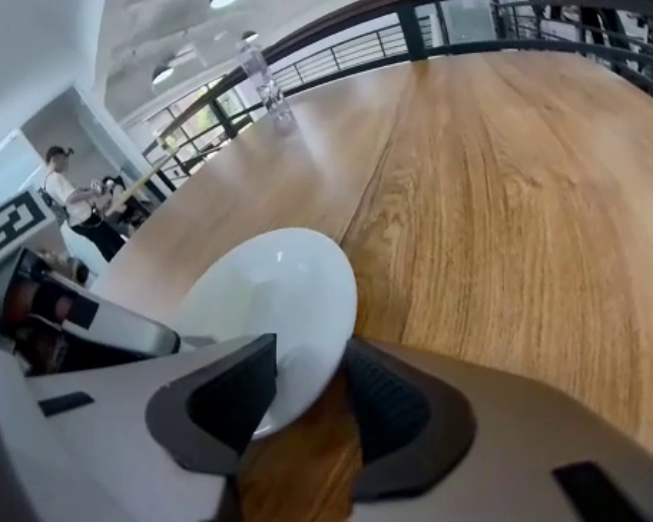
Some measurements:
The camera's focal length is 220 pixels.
Prompt: depth from camera for the plate at (272, 289)
Say it as you would aloud.
Response: One hundred forty-one millimetres

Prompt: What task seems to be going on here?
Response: Gripping or moving a plate

Prompt: how far away is the plate at (272, 289) from point (490, 245)
Say it as you would aloud.
Response: One hundred thirty-five millimetres

Prompt: Tell me whether point (212, 228) is closer to the camera than point (490, 245). Write 1 for yes and 0 for no.
Response: 0

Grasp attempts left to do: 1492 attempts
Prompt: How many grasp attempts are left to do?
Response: There are 1492 grasp attempts left to do.

Prompt: Please determine how far apart point (365, 259) and point (163, 72) are. Say it as you would aloud.
Response: Five thousand six hundred twenty-two millimetres

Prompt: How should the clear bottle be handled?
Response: Grip it gently and keep it upright

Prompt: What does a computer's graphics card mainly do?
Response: Renders images for display

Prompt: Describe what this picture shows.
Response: A gripper with dark fingertips is at the edge of a white plate on a wooden table, with a clear bottle farther back and a person standing in the background.

